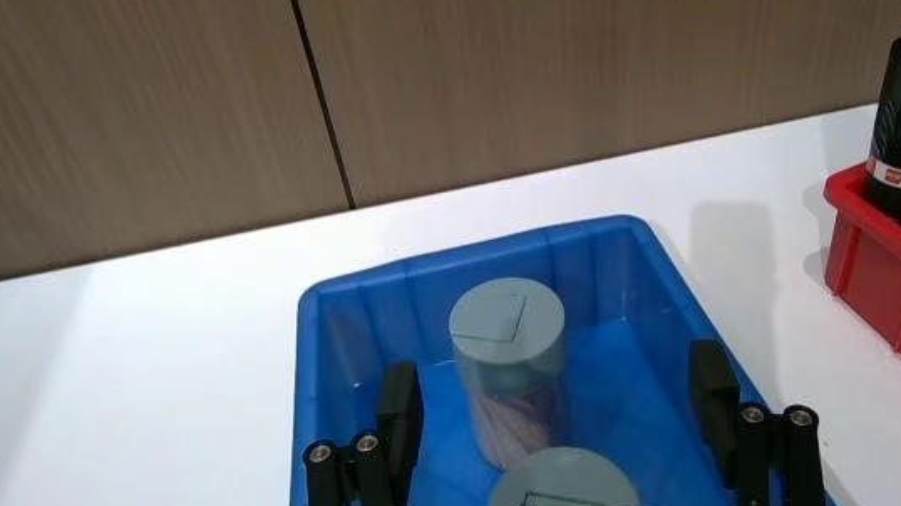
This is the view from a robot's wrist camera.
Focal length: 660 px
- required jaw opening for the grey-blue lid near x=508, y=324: 4 centimeters
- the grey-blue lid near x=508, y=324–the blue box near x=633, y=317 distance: 11 centimeters
